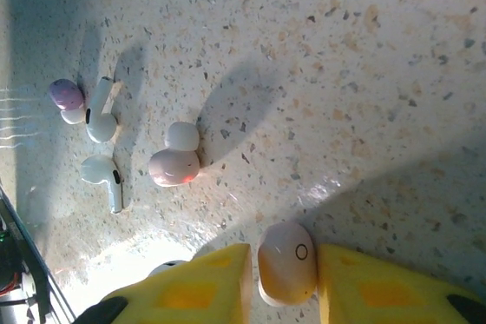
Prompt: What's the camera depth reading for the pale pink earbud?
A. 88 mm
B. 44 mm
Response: A

